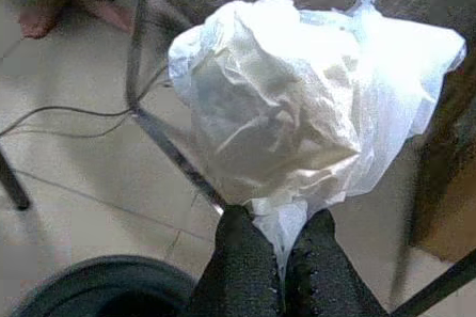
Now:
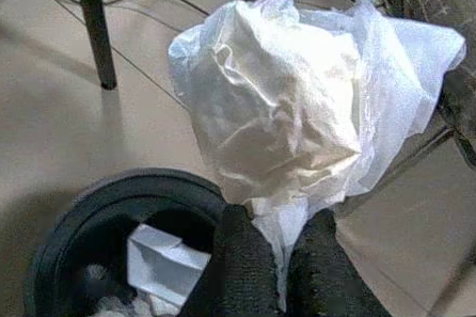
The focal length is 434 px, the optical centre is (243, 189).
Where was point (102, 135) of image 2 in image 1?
[31, 254]
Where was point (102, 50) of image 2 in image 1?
[5, 171]
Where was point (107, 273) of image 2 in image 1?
out of view
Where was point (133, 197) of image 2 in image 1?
[74, 297]
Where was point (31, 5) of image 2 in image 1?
out of view
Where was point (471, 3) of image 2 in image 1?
hidden
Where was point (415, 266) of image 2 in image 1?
[361, 267]
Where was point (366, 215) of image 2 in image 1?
hidden
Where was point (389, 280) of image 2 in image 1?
hidden
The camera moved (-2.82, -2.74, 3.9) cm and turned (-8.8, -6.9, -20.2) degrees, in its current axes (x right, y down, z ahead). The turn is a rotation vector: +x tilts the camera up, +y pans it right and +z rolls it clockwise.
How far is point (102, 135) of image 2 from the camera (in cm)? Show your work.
Match in image 1: (31, 254)
Lens distortion: small
Without the rotation = (31, 254) rotated by (8.8, 6.9, 20.2) degrees = (94, 122)
Parallax in y = 122 − 135 = -13 px
Pixels from centre = 122 − 189 = -67 px
Depth = (focal length × move down − pixels from centre × move ahead) ÷ parallax = (434 × (-2.74) − (-67) × 3.9) ÷ (-13) = (-1189.16 − (-261.3)) ÷ (-13) = -927.86 ÷ (-13) = 71.4 cm
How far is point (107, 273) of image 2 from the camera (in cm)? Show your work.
Match in image 1: out of view, so can't triangulate
Depth by eye ≈ 59.5 cm
